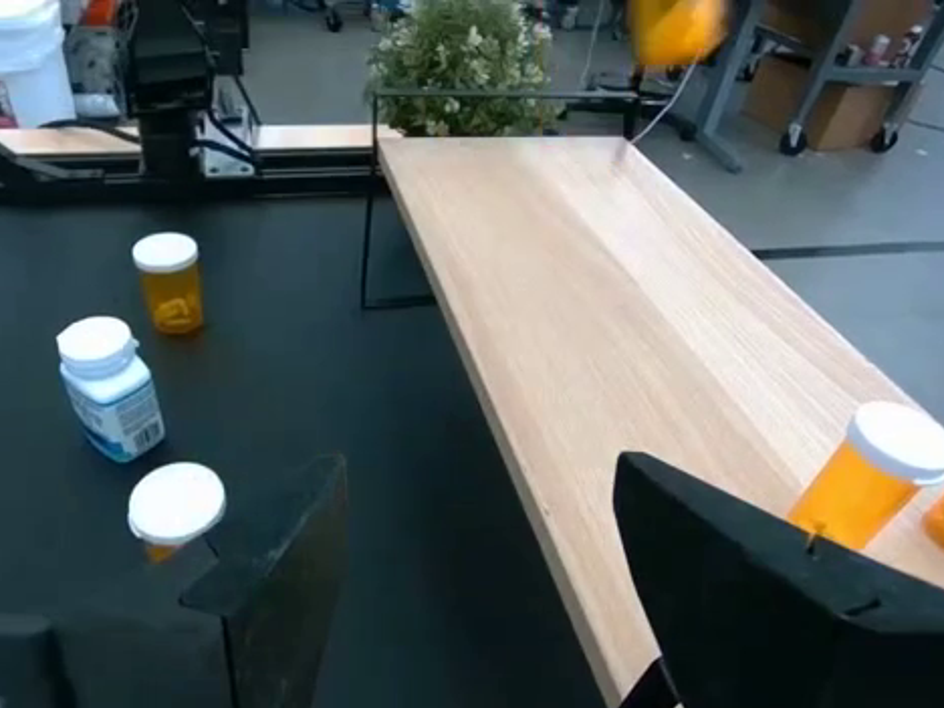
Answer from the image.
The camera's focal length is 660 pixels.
> Should a centred tool travel away from or towards the left side of the frame to grab the white cap at (178, 495)?
Towards
> Sweeping your gaze down the frame from its upper edge, which would you notice first, the white bottle at (101, 370) or the white cap at (178, 495)?
The white bottle
> Gust hitting the white bottle at (101, 370) on its outward-facing side: would it move right or left in the photo?
Right
> Which of the white cap at (178, 495) or the white bottle at (101, 370) has the larger y coordinate if y increases downward in the image?
The white cap
